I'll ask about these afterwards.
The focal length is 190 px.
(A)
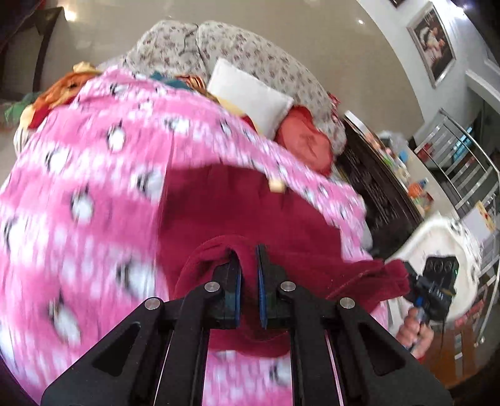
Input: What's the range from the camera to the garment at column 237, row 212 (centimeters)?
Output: The depth at the garment at column 237, row 212 is 29.7 centimetres.
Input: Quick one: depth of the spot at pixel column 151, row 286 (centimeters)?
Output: In this image, the depth of the spot at pixel column 151, row 286 is roughly 19.6 centimetres.
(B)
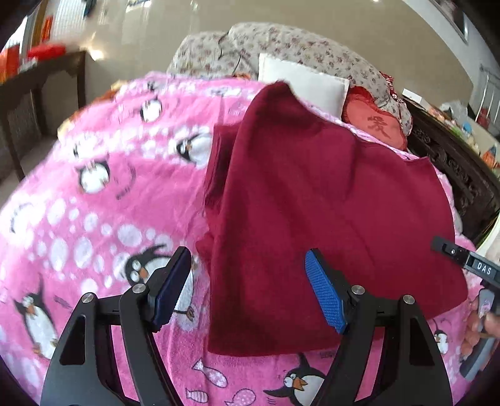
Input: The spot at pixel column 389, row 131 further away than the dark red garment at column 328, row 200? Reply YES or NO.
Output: YES
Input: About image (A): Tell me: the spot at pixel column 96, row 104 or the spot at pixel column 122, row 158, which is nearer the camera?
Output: Of the spot at pixel column 96, row 104 and the spot at pixel column 122, row 158, the one in front from the camera's view is the spot at pixel column 122, row 158.
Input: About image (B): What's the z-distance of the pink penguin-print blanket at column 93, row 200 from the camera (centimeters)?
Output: By my estimate, the pink penguin-print blanket at column 93, row 200 is 11.8 centimetres from the camera.
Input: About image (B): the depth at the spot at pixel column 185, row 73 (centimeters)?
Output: Along the camera's viewing axis, the spot at pixel column 185, row 73 is 68.7 centimetres out.
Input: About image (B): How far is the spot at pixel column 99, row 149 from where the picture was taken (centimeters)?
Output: The distance between the camera and the spot at pixel column 99, row 149 comes out to 18.1 centimetres.
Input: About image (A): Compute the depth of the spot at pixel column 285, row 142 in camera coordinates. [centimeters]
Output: The distance from the camera to the spot at pixel column 285, row 142 is 90.1 centimetres.
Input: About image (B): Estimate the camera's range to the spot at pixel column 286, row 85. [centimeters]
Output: From where the picture was taken, the spot at pixel column 286, row 85 is about 18.4 centimetres away.
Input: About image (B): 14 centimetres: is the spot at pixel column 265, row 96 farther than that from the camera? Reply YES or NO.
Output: YES
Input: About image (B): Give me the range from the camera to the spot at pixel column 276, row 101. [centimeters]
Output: The spot at pixel column 276, row 101 appears at a camera distance of 18.1 centimetres.
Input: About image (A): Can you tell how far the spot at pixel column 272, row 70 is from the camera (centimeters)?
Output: The spot at pixel column 272, row 70 lies at roughly 76.7 centimetres from the camera.
